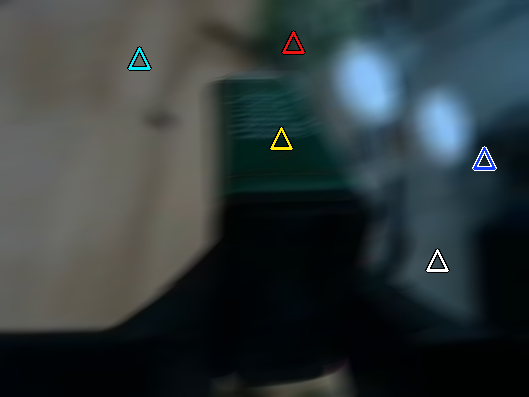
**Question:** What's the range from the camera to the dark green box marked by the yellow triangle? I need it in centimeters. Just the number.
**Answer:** 8.5

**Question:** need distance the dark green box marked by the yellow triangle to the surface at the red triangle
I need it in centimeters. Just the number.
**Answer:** 34.8

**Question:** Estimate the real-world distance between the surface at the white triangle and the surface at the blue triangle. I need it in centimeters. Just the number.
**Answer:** 77.1

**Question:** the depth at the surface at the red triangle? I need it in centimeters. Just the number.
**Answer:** 39.5

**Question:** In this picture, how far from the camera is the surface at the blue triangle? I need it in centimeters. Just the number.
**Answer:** 214.0

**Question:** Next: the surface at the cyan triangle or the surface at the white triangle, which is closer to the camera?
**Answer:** surface at the cyan triangle

